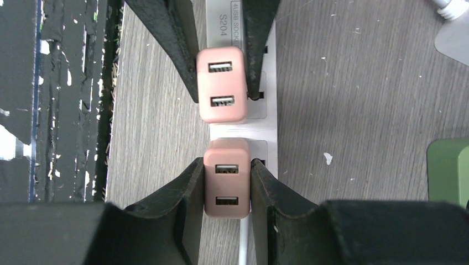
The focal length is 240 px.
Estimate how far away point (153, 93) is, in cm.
20.6
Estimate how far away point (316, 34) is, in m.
0.192
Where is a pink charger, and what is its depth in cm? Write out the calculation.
Position in the image: (222, 86)
Edges: (219, 47), (224, 122)
Size in the image = sqrt((224 - 219)^2 + (122 - 47)^2) = 75 px
Actual size ≈ 3.9 cm
Depth = focal length * actual size / size in the image = 240 * 3.9 / 75 = 12.5 cm
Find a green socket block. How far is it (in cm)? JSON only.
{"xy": [448, 150], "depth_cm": 17.6}
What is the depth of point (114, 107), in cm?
21.0
